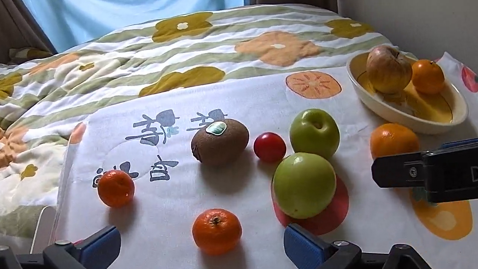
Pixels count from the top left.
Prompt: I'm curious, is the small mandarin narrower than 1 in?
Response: no

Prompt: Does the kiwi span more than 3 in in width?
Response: no

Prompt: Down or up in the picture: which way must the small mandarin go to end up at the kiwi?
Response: up

